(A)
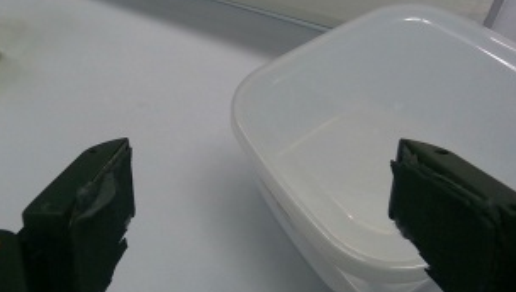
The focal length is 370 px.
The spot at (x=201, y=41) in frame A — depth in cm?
30.4cm
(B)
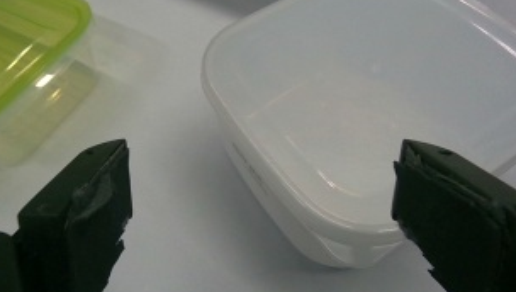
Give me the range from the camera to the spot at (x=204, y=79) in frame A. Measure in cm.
27.7cm
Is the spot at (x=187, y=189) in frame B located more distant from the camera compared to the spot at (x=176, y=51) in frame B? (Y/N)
N
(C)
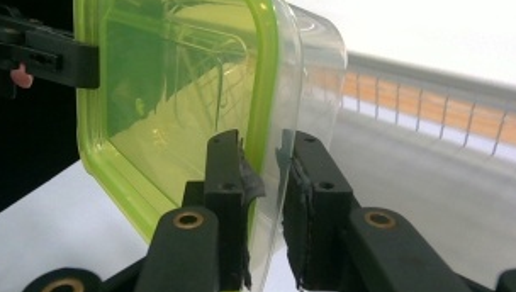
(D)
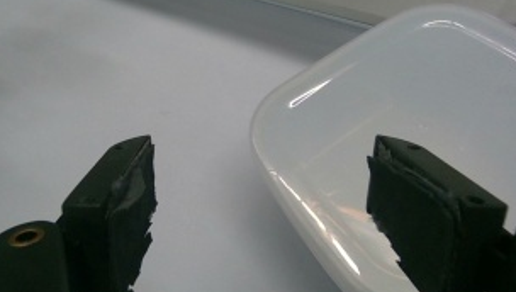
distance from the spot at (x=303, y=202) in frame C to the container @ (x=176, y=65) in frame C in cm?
11.9cm
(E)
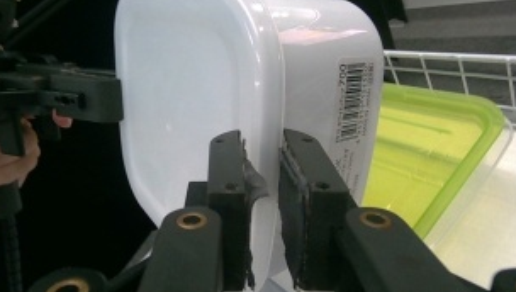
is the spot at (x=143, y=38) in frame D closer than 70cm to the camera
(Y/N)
Y
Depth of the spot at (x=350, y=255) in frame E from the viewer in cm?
6.7cm
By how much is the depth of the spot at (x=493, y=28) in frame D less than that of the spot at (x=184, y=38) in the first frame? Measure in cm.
14.2cm
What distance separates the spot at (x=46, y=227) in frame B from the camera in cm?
6.1cm
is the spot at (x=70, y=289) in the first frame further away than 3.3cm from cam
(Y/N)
Y
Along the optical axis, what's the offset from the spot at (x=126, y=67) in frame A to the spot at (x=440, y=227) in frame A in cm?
-21.4cm
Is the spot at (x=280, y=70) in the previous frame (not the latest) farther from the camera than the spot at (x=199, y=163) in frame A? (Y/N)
Y
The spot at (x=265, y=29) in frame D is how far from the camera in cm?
29.4cm
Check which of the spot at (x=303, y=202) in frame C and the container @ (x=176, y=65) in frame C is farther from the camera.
the container @ (x=176, y=65) in frame C
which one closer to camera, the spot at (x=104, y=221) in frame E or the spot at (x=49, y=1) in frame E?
the spot at (x=49, y=1) in frame E
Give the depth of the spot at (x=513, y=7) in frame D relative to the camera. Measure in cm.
23.5cm
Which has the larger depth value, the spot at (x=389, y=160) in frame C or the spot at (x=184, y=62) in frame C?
the spot at (x=389, y=160) in frame C
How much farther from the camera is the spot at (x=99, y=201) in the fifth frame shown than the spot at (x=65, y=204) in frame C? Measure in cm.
70.2cm
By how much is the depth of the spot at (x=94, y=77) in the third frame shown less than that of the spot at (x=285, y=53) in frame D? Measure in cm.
7.9cm
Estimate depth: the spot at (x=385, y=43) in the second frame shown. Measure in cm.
17.8cm
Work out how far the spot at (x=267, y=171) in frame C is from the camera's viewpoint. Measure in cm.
9.3cm
